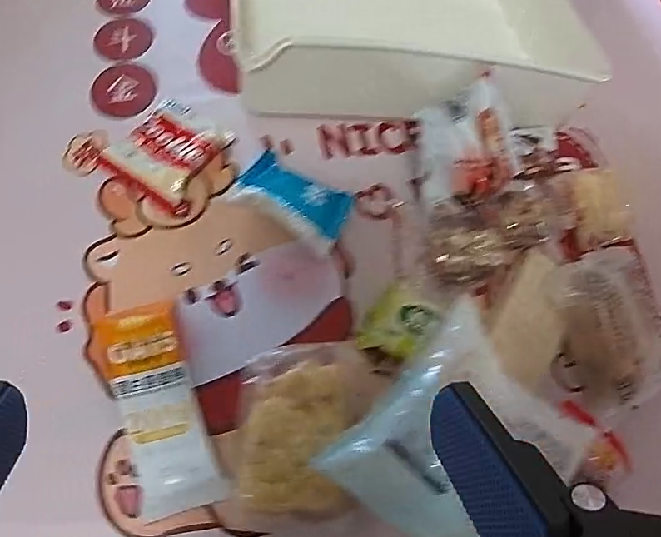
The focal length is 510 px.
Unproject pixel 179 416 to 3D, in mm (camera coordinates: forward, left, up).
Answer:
(259, 79, -81)

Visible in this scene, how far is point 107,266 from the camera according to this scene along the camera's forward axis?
304 millimetres

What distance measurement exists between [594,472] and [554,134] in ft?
0.963

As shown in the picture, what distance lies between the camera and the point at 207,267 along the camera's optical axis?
0.317 metres

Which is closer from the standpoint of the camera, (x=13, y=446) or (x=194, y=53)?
(x=13, y=446)

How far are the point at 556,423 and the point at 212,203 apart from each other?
0.263 meters

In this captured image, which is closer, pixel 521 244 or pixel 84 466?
pixel 84 466

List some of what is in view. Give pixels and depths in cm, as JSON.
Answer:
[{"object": "large pale-blue bag", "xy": [402, 456], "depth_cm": 24.6}, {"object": "red-and-white bar", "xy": [165, 156], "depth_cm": 32.7}, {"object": "blue packet", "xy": [294, 202], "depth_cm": 32.4}, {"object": "empty white bin", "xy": [402, 15], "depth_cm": 46.4}]

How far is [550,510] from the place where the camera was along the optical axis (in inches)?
2.85

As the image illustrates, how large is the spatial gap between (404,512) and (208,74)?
1.137ft

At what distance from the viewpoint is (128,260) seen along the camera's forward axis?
0.309 meters

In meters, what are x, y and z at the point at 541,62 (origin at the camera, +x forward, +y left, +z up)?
(0.450, -0.218, 0.197)

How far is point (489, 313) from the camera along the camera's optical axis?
0.338 metres

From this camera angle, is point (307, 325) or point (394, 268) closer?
point (307, 325)

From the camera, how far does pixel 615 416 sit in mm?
312

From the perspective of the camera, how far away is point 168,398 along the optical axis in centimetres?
26.2

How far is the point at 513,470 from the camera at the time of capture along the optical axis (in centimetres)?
8.4

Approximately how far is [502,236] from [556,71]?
5.51 inches
